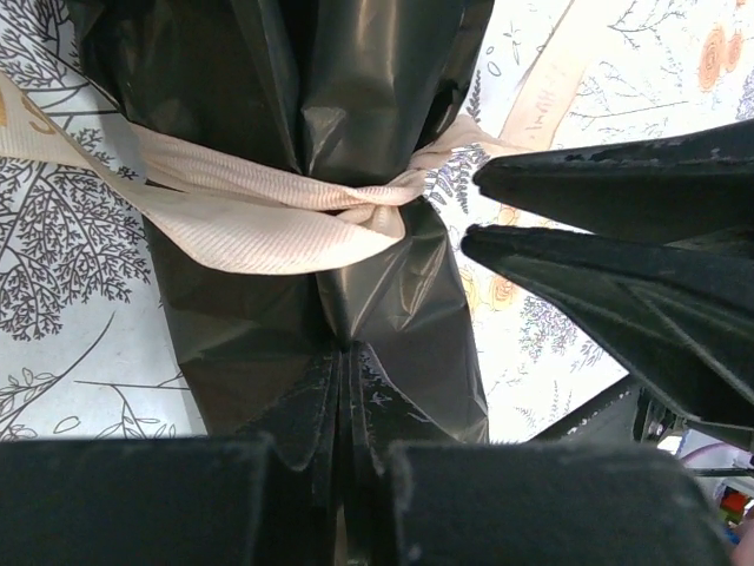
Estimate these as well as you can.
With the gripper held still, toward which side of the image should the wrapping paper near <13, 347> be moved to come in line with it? right
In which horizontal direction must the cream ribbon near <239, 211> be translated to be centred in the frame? right
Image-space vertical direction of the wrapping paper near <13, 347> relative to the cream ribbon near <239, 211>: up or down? down
